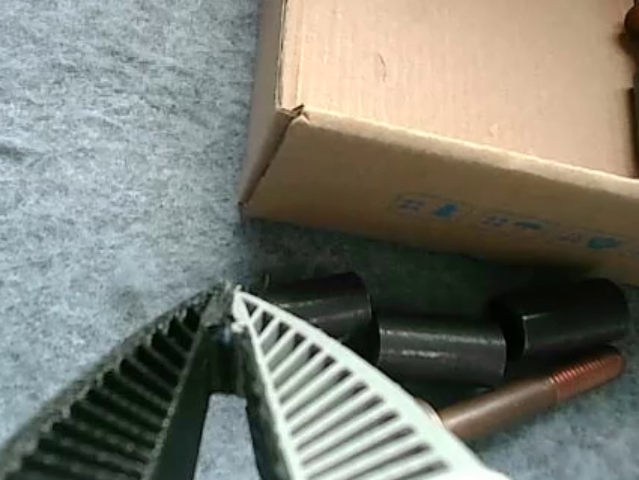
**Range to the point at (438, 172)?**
Somewhere near 15.0 centimeters.

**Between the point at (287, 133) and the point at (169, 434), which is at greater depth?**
The point at (287, 133) is more distant.

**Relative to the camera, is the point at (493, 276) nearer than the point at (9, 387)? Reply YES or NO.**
NO

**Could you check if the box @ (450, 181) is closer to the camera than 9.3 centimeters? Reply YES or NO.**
NO

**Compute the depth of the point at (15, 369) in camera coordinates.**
The point at (15, 369) sits about 15.5 centimeters away.

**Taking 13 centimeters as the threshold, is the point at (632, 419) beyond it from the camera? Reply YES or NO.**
YES

